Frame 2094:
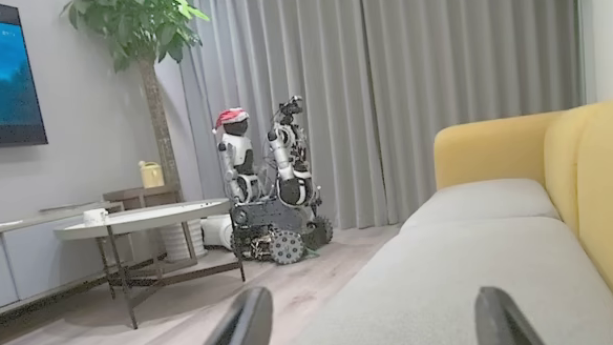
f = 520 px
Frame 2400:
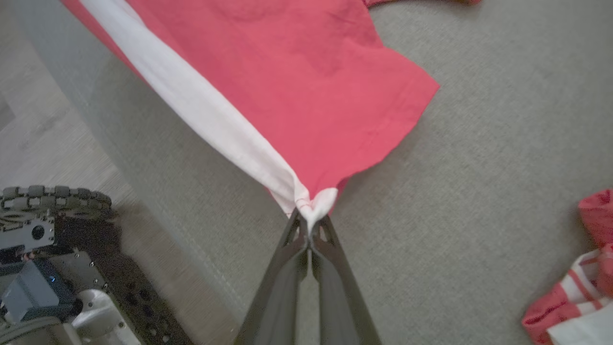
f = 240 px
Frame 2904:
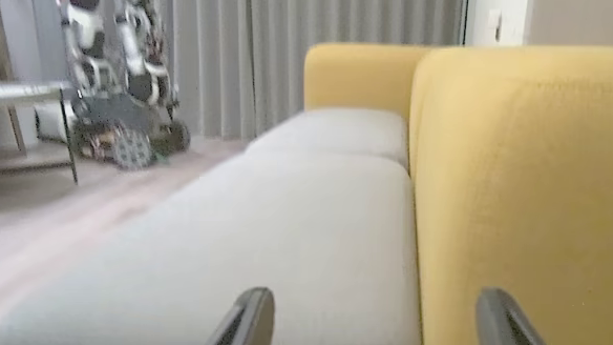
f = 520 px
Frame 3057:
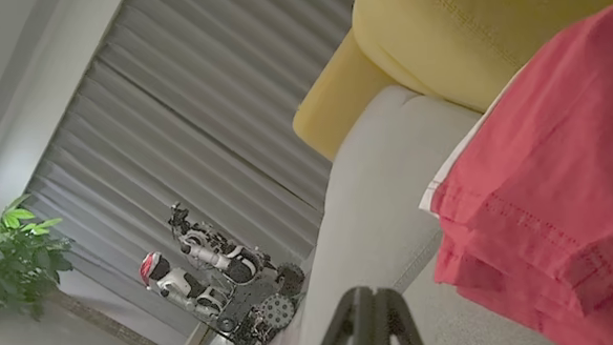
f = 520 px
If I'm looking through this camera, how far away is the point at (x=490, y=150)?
Close to 0.9 feet.
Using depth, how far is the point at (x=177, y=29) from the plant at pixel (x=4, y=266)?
They're about 6.2 feet apart.
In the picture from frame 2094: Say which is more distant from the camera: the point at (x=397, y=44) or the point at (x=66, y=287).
The point at (x=397, y=44).
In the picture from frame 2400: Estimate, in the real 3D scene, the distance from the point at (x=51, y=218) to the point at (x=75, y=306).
0.5 feet or so.
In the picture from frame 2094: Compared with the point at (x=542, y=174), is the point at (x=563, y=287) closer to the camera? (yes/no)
yes
